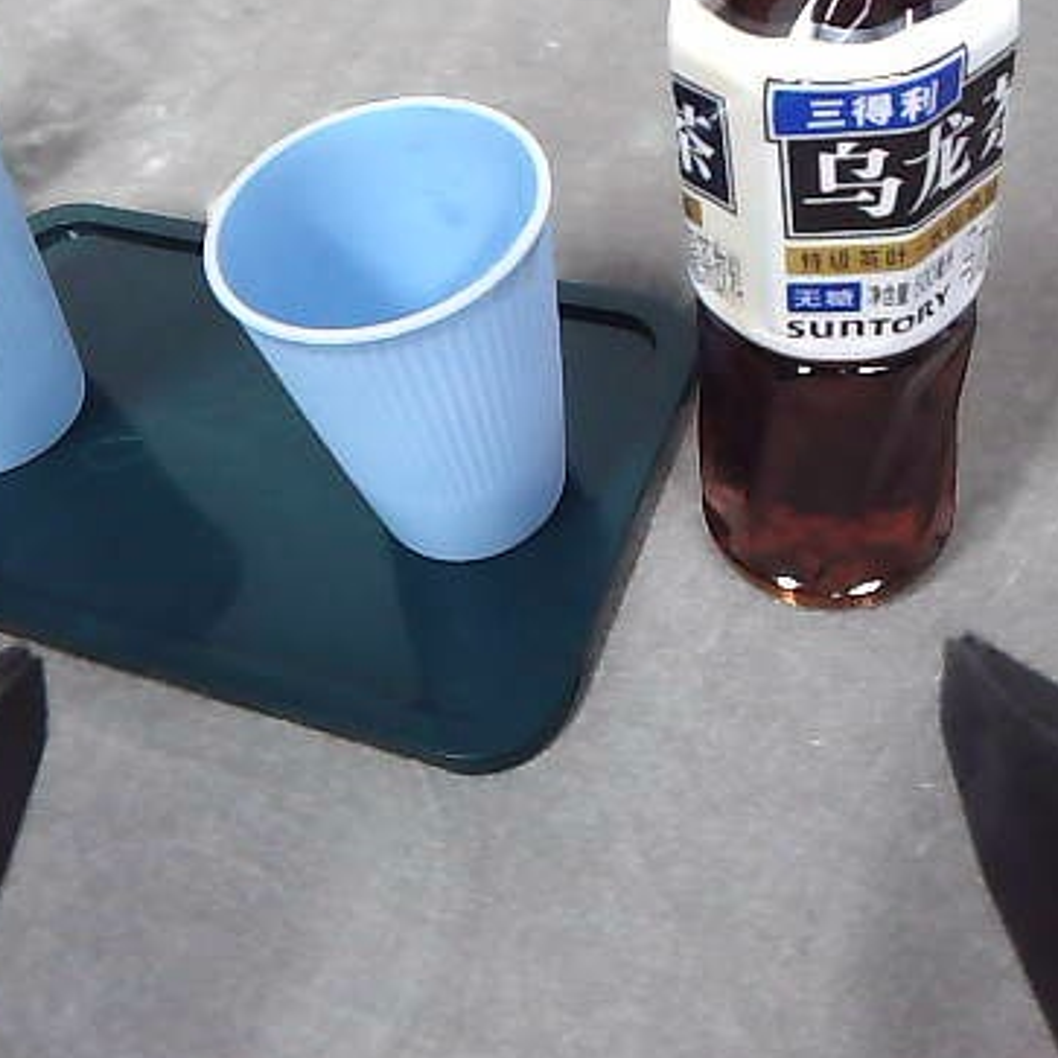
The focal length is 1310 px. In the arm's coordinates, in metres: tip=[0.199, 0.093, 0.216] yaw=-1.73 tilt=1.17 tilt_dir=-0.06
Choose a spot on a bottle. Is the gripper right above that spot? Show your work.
Bottle: pixel (849, 16)
Spot straight below the gripper: below the image
Gap right in the image: about 0.055 m
Gap up in the image: about 0.125 m
Image right, in the arm's axes = (cos(yaw), sin(yaw)) = (cos(-1.73), sin(-1.73)) = (-0.159, -0.987)
Image up, in the arm's axes = (-sin(yaw), cos(yaw)) = (0.987, -0.159)
Move = gap right * image right + gap up * image up = 0.055 * (-0.159, -0.987) + 0.125 * (0.987, -0.159) = (0.115, -0.074) m
Goal = tip + move = (0.199, 0.093) + (0.115, -0.074) = (0.314, 0.019) m
Distance to move = sqrt(0.115^2 + (-0.074)^2) = 0.137 m
Lined up (within 0.02 m)? 0.137 >= 0.02, so no
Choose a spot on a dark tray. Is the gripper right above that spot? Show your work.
Dark tray: pixel (187, 546)
Spot straight below the gripper: below the image
Gap right in the image: about -0.132 m
Gap up in the image: about 0.167 m
Image right, in the arm's axes = (cos(yaw), sin(yaw)) = (cos(-1.73), sin(-1.73)) = (-0.159, -0.987)
Image up, in the arm's axes = (-sin(yaw), cos(yaw)) = (0.987, -0.159)
Move = gap right * image right + gap up * image up = -0.132 * (-0.159, -0.987) + 0.167 * (0.987, -0.159) = (0.186, 0.104) m
Goal = tip + move = (0.199, 0.093) + (0.186, 0.104) = (0.385, 0.197) m
Distance to move = sqrt(0.186^2 + 0.104^2) = 0.213 m
Lined up (within 0.02 m)? 0.213 >= 0.02, so no
